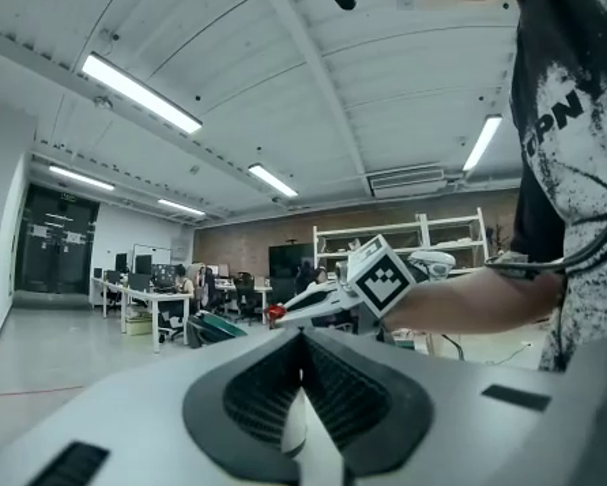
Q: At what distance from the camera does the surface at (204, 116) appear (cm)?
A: Looks like 203 cm.
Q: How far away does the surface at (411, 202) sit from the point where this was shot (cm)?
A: Roughly 374 cm from the viewpoint.
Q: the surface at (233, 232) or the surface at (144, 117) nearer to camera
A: The surface at (144, 117) is nearer the lens.
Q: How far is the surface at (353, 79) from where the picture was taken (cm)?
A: That's 162 cm.
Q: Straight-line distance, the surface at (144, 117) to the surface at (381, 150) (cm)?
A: It's about 327 cm.
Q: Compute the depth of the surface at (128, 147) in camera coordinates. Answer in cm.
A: 235 cm from the camera.
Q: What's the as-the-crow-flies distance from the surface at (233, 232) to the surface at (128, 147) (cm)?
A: That's roughly 305 cm.
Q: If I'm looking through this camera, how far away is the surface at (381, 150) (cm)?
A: Looks like 284 cm.
